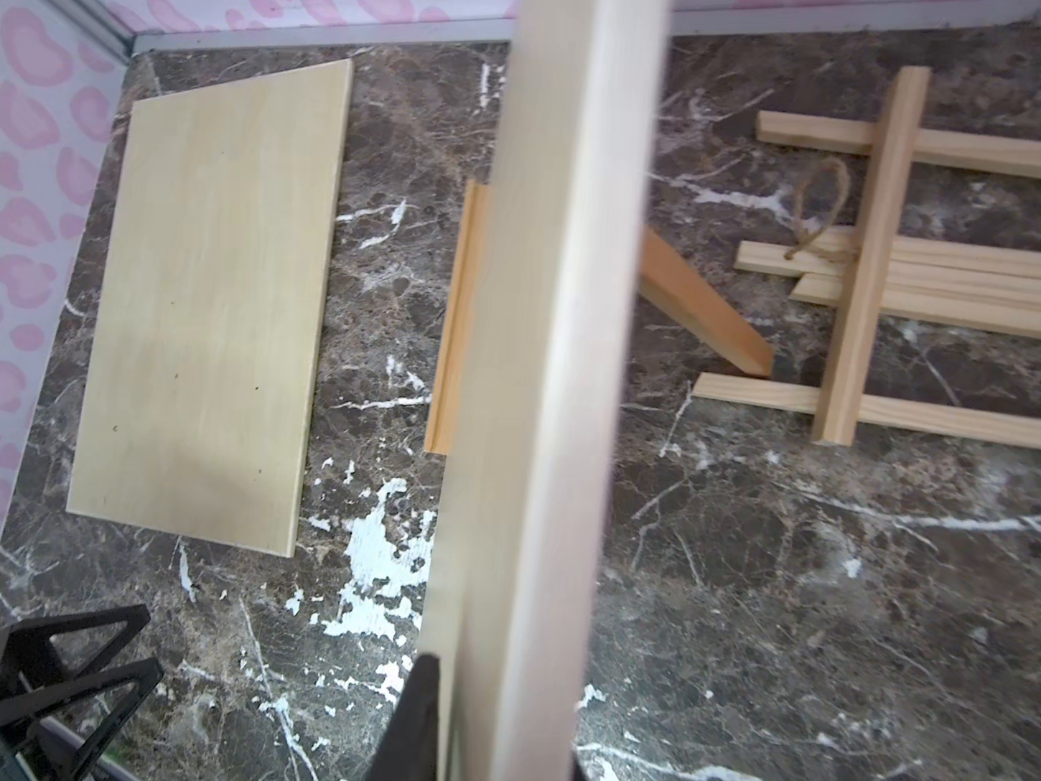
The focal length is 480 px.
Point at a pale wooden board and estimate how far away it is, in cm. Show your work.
Pixel: (214, 288)
Edge pixels: (179, 534), (238, 81)
Size in pixels = sqrt((238 - 179)**2 + (534 - 81)**2) = 457 px
True size ~ 44.8 cm
Depth = focal length * true size / size in pixels = 480 * 44.8 / 457 = 47.1 cm
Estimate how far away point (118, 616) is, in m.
0.373
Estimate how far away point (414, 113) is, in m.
0.452
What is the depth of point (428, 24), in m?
0.463
